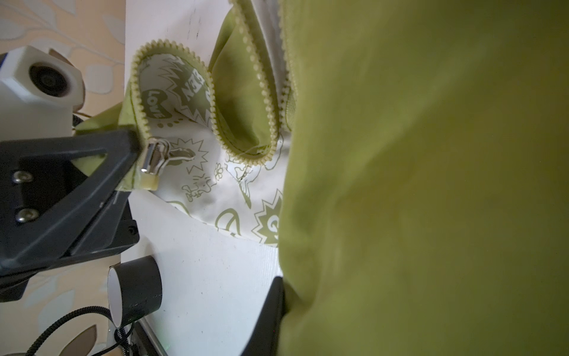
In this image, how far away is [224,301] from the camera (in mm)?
212

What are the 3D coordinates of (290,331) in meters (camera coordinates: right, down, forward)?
(0.000, 0.047, 0.063)

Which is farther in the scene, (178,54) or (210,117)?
(210,117)

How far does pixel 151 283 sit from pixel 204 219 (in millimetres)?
255

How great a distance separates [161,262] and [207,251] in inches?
5.65

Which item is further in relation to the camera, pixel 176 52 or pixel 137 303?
pixel 137 303

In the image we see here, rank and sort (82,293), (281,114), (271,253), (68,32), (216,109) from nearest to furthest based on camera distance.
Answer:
(281,114)
(216,109)
(271,253)
(68,32)
(82,293)

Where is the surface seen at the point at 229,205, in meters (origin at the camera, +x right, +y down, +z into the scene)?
(-0.045, 0.022, 0.145)

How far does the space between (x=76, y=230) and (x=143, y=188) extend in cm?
4.2

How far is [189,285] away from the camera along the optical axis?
0.26 meters

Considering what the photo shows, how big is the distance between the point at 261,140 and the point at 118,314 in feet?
1.14

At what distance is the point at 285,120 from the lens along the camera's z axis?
0.11 metres

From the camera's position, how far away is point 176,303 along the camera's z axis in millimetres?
285

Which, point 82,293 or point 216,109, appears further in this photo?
point 82,293

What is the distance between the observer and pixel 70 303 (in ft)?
1.52

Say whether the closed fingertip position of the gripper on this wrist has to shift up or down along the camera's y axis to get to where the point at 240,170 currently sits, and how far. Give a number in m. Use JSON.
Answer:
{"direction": "up", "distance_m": 0.052}

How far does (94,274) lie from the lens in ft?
1.61

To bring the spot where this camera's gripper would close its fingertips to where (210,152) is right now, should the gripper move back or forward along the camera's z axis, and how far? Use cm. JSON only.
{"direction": "forward", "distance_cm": 5.9}

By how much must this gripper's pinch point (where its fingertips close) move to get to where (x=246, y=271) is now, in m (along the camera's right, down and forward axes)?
(-0.042, 0.038, 0.096)

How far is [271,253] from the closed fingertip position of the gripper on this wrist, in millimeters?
79

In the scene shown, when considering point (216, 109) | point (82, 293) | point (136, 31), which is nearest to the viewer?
point (216, 109)

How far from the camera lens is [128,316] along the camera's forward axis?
28.5cm

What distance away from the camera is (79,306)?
47.9 centimetres

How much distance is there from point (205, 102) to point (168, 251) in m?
0.26

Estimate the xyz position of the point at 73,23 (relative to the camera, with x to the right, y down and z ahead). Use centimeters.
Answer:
(-45.7, -29.2, 41.6)

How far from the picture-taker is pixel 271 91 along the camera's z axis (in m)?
0.10
